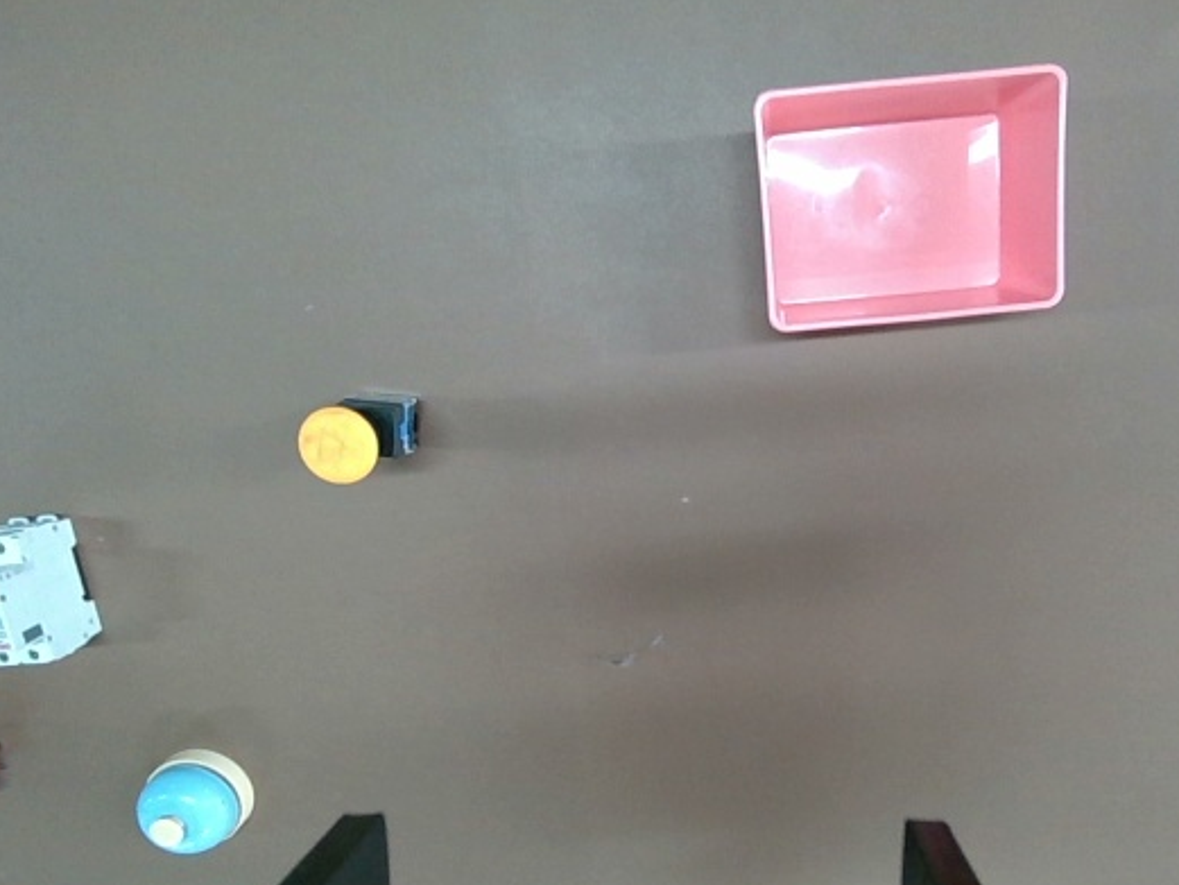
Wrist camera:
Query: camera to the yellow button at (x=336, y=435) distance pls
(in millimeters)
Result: Estimated at 427 millimeters.
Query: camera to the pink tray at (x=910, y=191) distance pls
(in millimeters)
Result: Estimated at 474 millimeters.
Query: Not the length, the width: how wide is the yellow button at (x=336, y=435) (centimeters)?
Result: Approximately 3.7 centimeters.
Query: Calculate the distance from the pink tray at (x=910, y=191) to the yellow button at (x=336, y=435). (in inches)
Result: approx 12.8 inches
